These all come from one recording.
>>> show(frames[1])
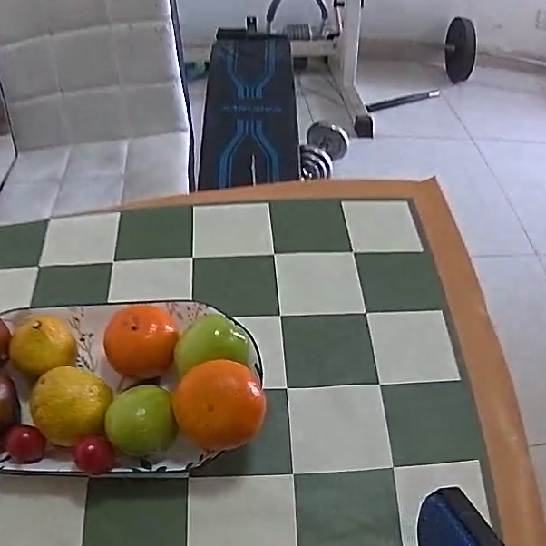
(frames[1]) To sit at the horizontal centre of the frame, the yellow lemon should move right.
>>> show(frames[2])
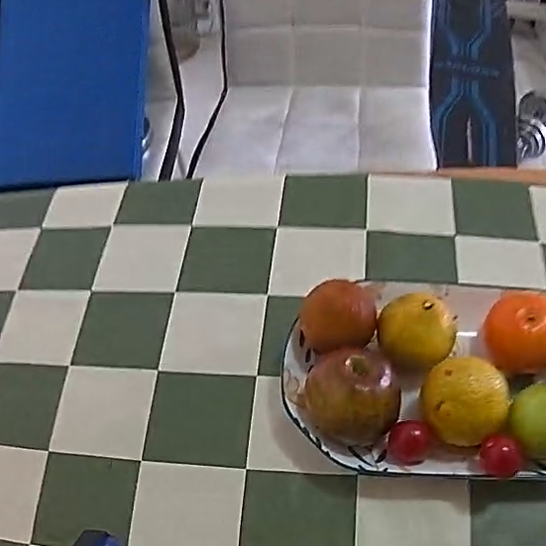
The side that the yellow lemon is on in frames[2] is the right.
